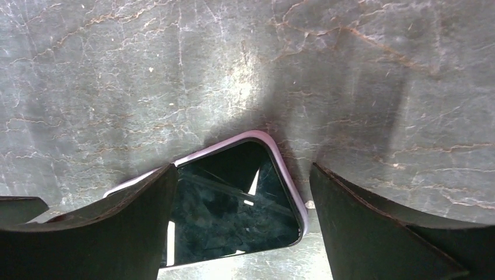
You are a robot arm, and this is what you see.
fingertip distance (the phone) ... 0.034 m
